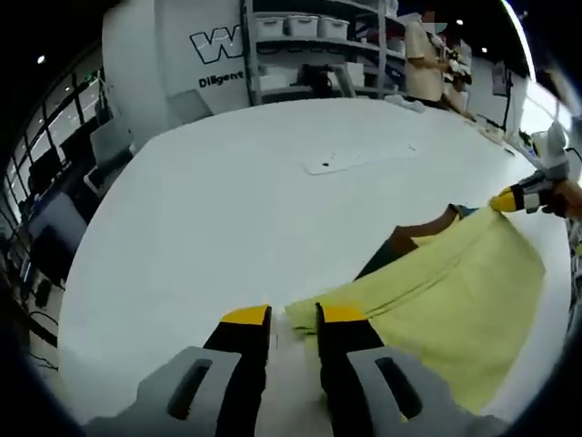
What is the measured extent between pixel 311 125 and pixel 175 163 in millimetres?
346

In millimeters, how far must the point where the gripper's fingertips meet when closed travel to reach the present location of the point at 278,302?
31

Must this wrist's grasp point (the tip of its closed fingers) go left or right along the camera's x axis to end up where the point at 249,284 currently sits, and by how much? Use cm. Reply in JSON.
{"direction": "left", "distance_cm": 3.8}

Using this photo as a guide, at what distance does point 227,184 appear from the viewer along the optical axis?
0.27 meters

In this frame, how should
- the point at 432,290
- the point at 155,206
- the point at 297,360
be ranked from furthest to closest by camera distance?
the point at 155,206 → the point at 432,290 → the point at 297,360

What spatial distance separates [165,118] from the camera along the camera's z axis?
1.50 meters

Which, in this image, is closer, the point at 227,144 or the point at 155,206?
the point at 155,206

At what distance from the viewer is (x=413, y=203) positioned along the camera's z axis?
227 millimetres

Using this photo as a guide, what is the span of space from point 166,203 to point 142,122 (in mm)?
2058

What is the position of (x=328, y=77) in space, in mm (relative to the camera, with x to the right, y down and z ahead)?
(358, -1511, 1655)

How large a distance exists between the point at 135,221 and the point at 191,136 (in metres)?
0.38

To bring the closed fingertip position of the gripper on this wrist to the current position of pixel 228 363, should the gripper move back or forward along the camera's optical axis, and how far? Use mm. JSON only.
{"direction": "back", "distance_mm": 71}

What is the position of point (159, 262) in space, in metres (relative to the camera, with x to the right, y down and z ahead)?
(-0.153, 0.050, 0.174)

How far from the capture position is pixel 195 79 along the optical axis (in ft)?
5.17

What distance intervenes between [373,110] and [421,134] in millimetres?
254

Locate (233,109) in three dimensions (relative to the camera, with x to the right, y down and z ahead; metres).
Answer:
(-0.761, -1.331, 2.010)

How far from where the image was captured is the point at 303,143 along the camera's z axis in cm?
36.9

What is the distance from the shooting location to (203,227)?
21.2 centimetres

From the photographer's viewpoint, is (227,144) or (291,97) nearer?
(227,144)

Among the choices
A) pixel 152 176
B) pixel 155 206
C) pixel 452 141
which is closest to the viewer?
pixel 155 206

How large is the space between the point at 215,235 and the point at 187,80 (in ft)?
7.79

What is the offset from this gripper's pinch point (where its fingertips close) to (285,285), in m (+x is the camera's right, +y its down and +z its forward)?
(-0.006, 0.007, 0.034)

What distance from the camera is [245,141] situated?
15.67 inches

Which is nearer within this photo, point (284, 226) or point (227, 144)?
point (284, 226)

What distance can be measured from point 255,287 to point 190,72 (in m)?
2.47

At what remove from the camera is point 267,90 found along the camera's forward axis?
151.2 cm

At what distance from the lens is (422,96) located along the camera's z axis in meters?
0.95
